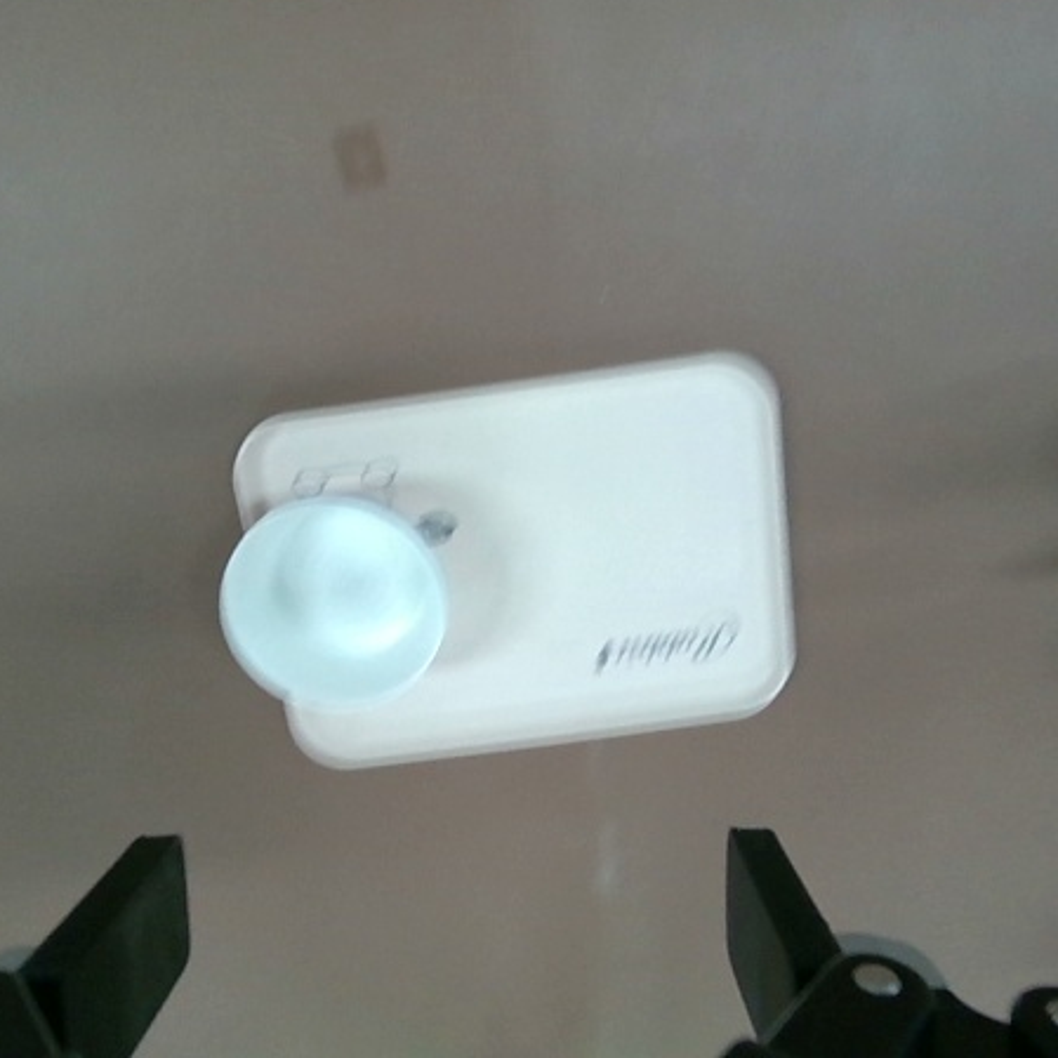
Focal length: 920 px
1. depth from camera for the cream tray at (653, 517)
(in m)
Approx. 0.534 meters
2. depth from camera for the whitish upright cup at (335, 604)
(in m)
Approx. 0.531 meters
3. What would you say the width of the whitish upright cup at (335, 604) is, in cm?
Approx. 12.0 centimeters
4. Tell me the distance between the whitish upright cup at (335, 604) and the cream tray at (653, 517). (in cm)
Approx. 19.2 centimeters
